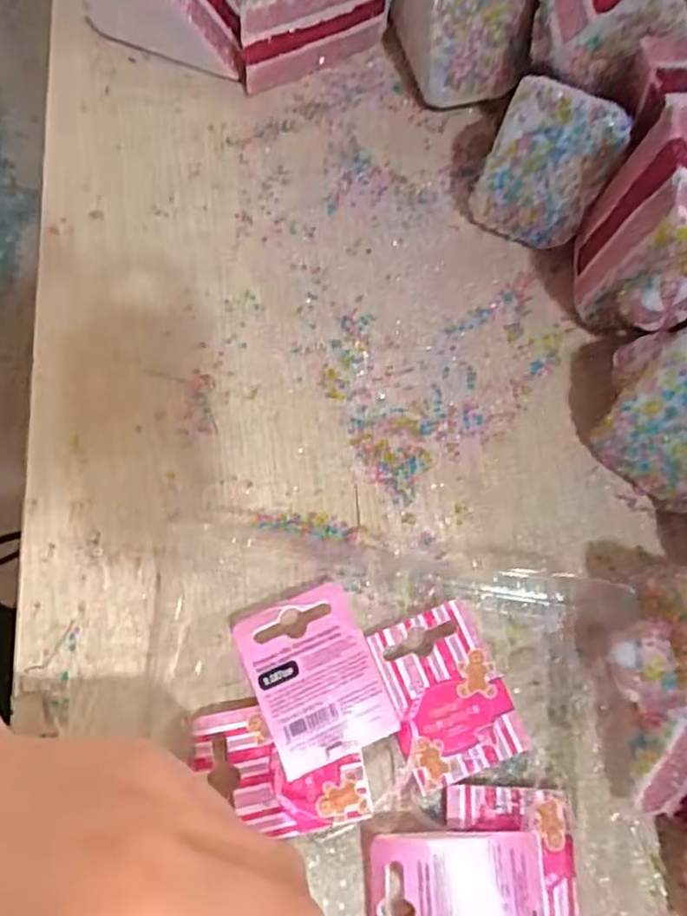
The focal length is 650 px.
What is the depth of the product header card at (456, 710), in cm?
24.3
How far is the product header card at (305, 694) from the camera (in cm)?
24.0
